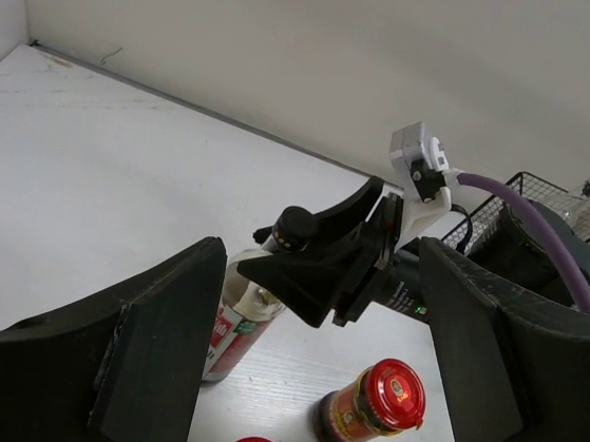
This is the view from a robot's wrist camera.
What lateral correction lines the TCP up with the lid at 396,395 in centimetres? 6.3cm right
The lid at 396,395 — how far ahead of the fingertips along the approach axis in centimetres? 2.1cm
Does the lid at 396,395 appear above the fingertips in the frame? no
